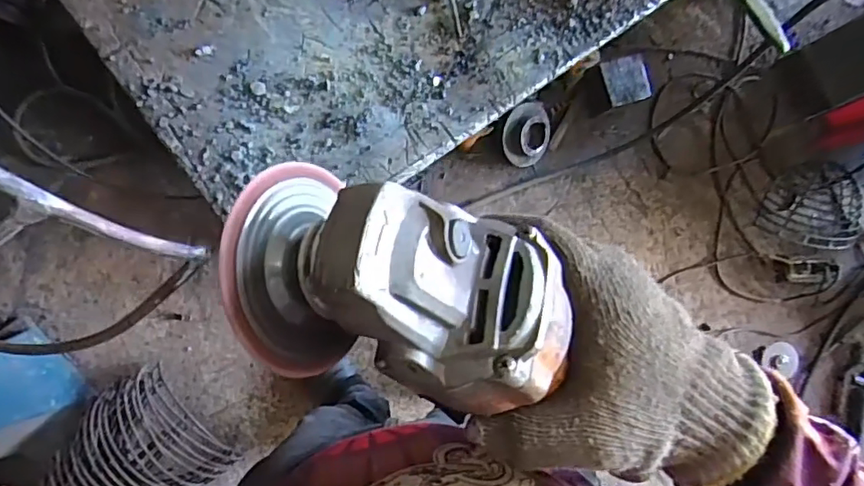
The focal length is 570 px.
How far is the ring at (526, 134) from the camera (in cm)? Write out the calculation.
Endpoints: (526, 102), (526, 167)
Physical size: about 14.0 cm
Apparent size = 167 - 102 = 65 px
Depth = focal length * physical size / apparent size = 570 * 14.0 / 65 = 122.8 cm
